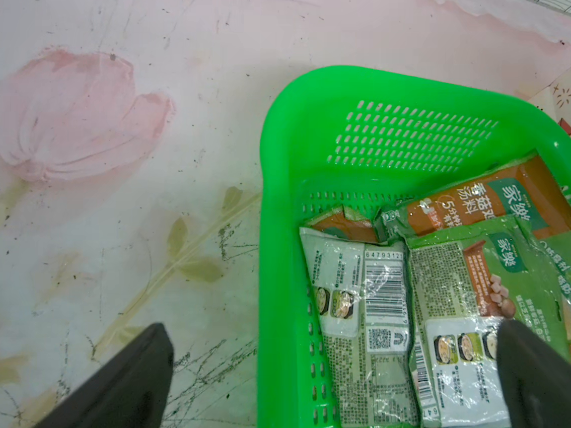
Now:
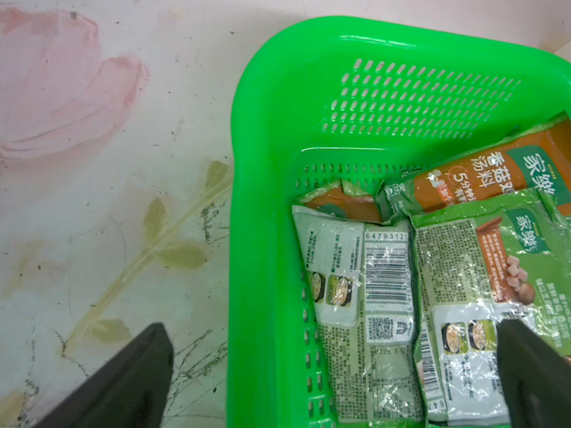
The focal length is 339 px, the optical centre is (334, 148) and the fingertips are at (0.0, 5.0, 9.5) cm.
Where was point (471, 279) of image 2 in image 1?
[459, 295]
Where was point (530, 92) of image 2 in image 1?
[506, 132]
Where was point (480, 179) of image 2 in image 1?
[465, 207]
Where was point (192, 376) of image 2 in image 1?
[207, 382]
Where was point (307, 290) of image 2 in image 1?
[312, 304]
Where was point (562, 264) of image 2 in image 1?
[538, 282]
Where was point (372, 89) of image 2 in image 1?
[371, 126]
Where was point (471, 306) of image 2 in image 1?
[460, 320]
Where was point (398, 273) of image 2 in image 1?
[395, 288]
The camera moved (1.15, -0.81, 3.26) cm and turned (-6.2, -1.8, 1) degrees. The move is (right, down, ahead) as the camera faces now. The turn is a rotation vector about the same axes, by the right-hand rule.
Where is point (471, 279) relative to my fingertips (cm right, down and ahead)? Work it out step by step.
Match in image 1: (459, 295)
Lens distortion: small, but non-square pixels can throw off triangulation
Depth: about 21.9 cm
Right of the camera: about 8.8 cm
Down from the camera: about 7.9 cm
From the fingertips = (right, down, depth) - fingertips = (8.8, 7.9, 21.9) - (0.0, 5.0, 9.5) = (8.8, 2.9, 12.4) cm
Between the fingers? no
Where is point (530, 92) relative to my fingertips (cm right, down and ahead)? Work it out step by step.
Match in image 1: (506, 132)
Lens distortion: small
Without the rotation = (506, 132) rotated by (6.2, 1.8, -1) degrees = (521, 91)
Disparity in x = 521 - 530 = -9 px, too small to triangulate
Depth: about 24.7 cm
Right of the camera: about 14.3 cm
Down from the camera: about -3.8 cm
From the fingertips = (right, down, depth) - fingertips = (14.3, -3.8, 24.7) - (0.0, 5.0, 9.5) = (14.3, -8.8, 15.2) cm
Between the fingers? no
